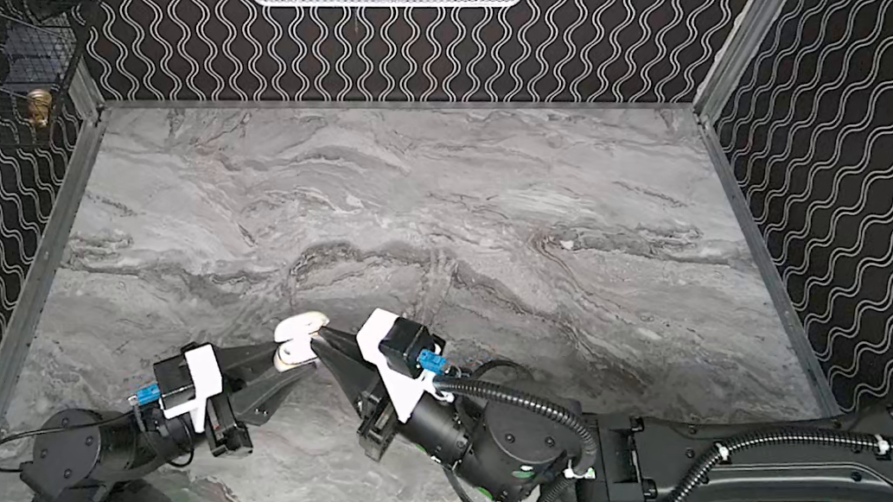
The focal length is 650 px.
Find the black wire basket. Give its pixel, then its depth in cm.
(15, 11), 101.8 cm
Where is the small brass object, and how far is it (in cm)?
(40, 99), 83.4 cm
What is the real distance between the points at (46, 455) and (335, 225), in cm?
61.2
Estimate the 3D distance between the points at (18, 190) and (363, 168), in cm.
56.1
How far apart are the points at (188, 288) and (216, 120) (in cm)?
35.5
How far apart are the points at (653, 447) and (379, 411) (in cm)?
20.8
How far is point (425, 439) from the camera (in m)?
0.514
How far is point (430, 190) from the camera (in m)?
1.105
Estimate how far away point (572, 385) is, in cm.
89.8
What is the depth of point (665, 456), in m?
0.477
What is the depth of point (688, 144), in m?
1.172
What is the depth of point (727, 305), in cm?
97.1
